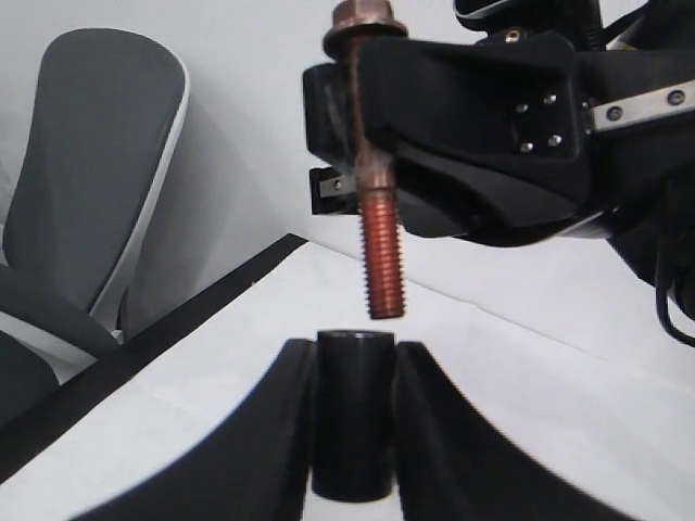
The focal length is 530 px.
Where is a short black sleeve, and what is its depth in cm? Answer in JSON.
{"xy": [354, 434], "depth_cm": 10.2}
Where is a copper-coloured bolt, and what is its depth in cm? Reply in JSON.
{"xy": [380, 250], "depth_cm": 11.8}
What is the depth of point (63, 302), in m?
0.53
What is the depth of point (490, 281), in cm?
73.8
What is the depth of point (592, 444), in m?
0.57
